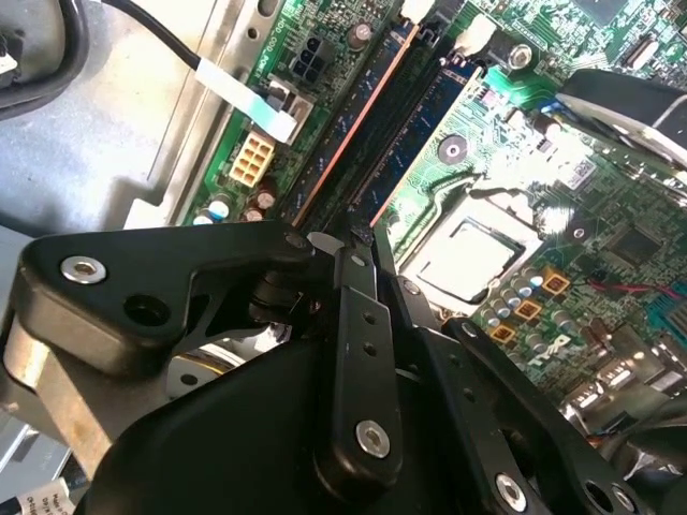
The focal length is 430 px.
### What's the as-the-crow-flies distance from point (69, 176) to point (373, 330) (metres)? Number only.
0.165

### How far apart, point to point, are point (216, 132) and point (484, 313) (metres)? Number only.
0.151

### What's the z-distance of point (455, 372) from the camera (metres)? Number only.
0.088

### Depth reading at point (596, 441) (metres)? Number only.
0.209

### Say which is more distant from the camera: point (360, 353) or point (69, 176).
point (69, 176)

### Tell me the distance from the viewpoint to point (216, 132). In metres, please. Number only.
0.170

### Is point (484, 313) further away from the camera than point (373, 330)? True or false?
True.

